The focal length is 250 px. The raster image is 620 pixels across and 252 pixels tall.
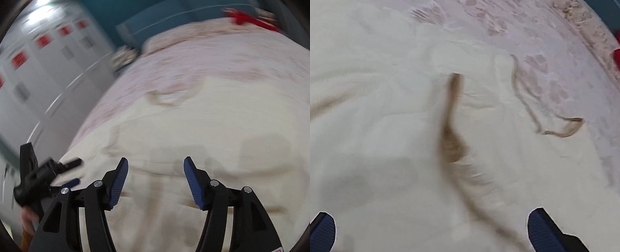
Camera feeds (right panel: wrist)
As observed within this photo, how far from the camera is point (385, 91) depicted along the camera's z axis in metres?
0.205

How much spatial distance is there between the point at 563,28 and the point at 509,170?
92.0cm

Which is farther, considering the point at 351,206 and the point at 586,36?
the point at 586,36

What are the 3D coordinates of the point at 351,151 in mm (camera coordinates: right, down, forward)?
(-82, 18, 163)

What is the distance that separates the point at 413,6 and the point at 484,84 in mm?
178

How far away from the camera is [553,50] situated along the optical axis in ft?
2.170

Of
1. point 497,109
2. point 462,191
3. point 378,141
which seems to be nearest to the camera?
point 378,141

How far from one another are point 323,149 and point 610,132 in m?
0.763

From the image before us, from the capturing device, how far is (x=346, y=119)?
169 mm

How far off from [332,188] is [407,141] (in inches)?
2.93

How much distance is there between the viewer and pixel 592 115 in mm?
605

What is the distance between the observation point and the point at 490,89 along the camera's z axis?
1.003 ft

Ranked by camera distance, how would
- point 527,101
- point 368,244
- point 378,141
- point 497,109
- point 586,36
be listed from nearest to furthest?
point 368,244 → point 378,141 → point 497,109 → point 527,101 → point 586,36

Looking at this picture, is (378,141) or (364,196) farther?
(378,141)

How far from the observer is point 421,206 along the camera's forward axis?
0.588 ft

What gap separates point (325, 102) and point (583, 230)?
366mm

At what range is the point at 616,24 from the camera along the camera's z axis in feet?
4.422

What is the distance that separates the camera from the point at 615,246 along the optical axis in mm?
354

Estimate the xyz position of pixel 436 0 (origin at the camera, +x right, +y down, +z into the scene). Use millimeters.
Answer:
(-45, -229, 403)

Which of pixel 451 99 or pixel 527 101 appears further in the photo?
pixel 527 101

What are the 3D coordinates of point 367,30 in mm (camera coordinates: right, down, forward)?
(-97, -100, 224)

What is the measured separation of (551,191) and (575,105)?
0.314 metres

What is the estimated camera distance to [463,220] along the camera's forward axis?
0.643 feet
